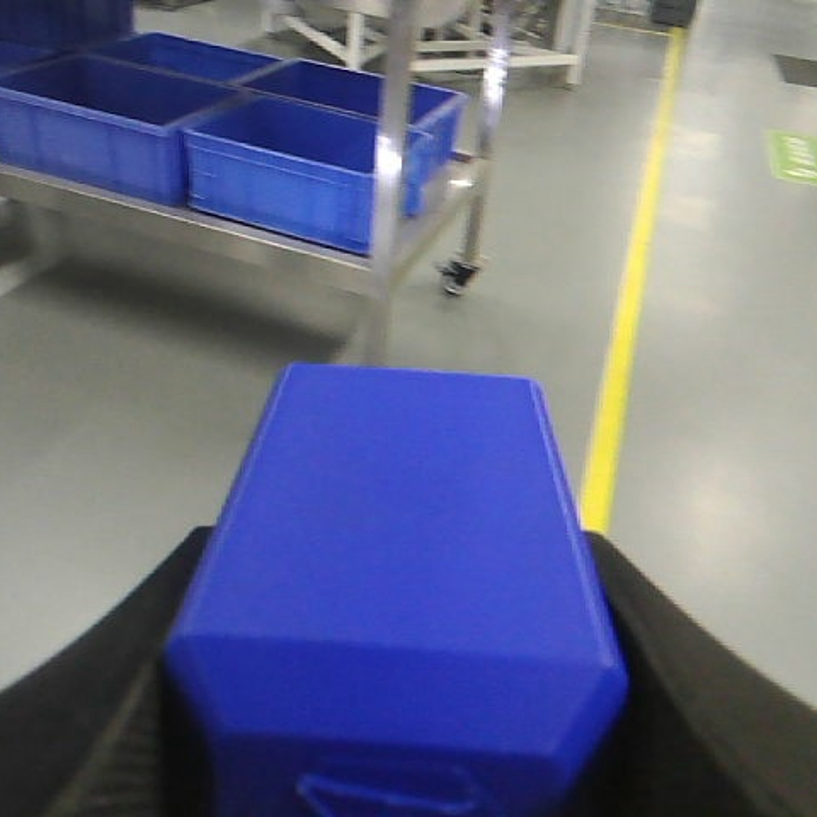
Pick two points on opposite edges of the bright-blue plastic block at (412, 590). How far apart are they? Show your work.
True span ≈ 4.5 cm
Edges: (189, 590), (601, 590)
Span in pixels = 601 − 189 = 412 px
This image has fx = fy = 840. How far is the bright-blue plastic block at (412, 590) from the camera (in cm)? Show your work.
Distance = focal length × true span ÷ span in pixels = 840 × 4.5 ÷ 412 = 9.2 cm
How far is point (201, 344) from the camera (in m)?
1.993
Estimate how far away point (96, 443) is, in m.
1.663
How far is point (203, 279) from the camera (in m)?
2.255
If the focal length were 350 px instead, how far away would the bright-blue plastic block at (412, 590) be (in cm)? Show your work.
Distance = focal length × true span ÷ span in pixels = 350 × 4.5 ÷ 412 = 3.8 cm
